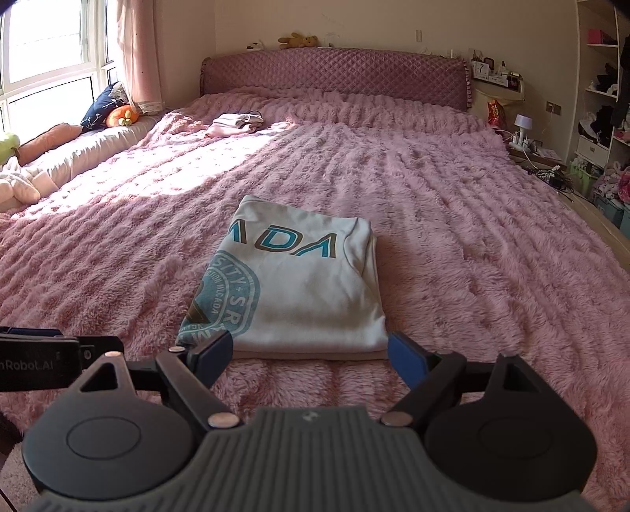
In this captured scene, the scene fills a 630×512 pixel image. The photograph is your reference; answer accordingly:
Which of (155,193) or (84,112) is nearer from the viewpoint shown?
(155,193)

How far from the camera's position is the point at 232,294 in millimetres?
337

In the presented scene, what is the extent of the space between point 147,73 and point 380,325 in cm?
176.5

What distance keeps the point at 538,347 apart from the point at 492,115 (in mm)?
1780

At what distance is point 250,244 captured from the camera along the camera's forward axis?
16.88 inches

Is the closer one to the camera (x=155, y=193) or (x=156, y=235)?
(x=156, y=235)

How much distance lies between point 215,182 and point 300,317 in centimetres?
55.0

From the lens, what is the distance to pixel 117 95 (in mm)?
1245

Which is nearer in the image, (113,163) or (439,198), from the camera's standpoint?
(439,198)

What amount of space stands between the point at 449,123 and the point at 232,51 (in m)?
1.766

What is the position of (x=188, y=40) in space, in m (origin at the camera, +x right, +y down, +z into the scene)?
(-0.874, -1.606, 1.526)

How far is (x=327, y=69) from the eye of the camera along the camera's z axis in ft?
5.489

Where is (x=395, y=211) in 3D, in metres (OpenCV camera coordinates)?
(0.168, -0.105, 0.562)

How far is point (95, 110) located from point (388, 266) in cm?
185.8

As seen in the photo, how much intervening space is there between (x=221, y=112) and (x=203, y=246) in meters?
1.427

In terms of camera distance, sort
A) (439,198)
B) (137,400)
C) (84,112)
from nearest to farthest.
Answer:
(137,400) < (439,198) < (84,112)

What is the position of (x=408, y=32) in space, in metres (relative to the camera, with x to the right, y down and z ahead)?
(0.710, -1.684, 1.563)

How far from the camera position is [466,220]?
20.85 inches

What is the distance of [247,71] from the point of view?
1.774 m

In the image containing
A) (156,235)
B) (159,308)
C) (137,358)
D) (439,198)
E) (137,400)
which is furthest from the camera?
(439,198)

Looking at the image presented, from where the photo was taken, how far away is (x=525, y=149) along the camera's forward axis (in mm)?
1128

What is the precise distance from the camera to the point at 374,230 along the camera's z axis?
19.92 inches

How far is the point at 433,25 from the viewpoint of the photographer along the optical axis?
1469mm
